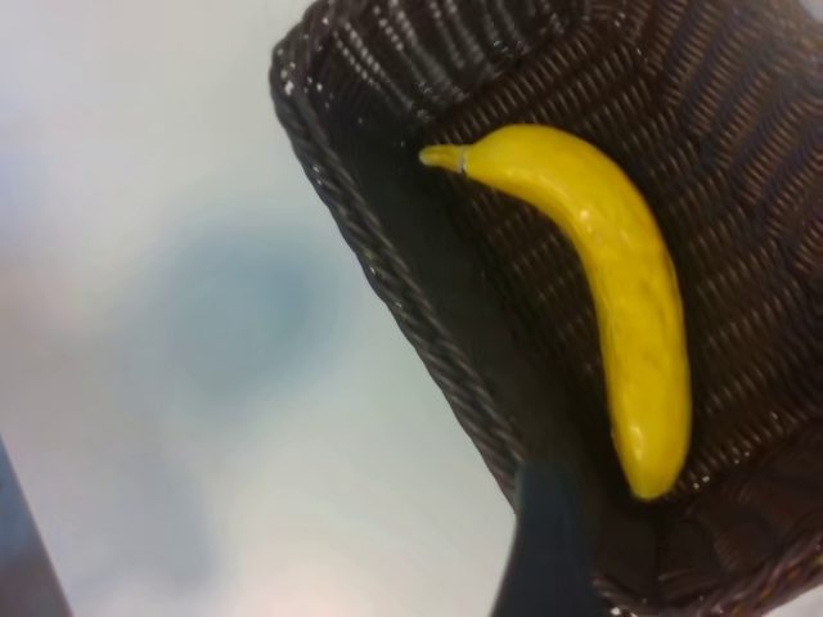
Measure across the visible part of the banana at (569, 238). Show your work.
Physical span ≈ 16.0 cm
Edge pixels: (500, 129), (690, 427)
Span in pixels = √((690 − 500)² + (427 − 129)²) = 353 px
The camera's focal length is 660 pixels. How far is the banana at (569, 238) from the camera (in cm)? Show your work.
Depth = focal length × physical span / span in pixels = 660 × 16.0 / 353 = 29.9 cm
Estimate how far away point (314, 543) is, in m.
0.326
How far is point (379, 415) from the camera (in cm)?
33.5
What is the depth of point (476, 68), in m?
0.340
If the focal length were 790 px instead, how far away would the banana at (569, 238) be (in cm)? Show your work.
Depth = focal length × physical span / span in pixels = 790 × 16.0 / 353 = 35.8 cm
